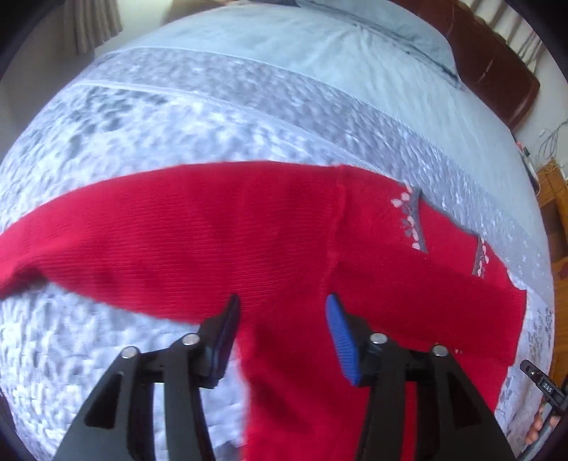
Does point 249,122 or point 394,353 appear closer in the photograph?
point 394,353

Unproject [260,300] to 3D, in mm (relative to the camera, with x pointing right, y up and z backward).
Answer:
(-17, -44, -155)

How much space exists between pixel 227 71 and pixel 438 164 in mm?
376

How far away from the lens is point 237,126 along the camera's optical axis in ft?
0.693

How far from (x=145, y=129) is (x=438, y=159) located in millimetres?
446

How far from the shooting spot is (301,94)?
0.258m

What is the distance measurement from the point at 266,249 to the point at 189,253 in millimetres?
60

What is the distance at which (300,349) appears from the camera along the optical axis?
0.147 m

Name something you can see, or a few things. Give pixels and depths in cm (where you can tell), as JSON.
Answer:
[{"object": "pale blue pillow", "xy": [405, 26]}, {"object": "quilted bed cover", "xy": [149, 134], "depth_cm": 18.1}, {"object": "small red knitted cardigan", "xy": [219, 233], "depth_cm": 16.2}, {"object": "dark brown headboard", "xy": [496, 66]}]

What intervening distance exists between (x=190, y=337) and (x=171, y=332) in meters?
0.081

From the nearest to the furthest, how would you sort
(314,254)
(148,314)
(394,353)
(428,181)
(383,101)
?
1. (394,353)
2. (148,314)
3. (314,254)
4. (428,181)
5. (383,101)

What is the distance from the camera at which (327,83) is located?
287 millimetres

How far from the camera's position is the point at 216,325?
86 mm

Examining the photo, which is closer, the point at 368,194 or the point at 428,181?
the point at 368,194

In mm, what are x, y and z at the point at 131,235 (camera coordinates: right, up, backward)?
(-121, 4, -141)

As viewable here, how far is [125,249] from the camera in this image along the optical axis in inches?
5.37

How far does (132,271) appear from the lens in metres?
0.134

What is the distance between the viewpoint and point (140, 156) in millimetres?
171
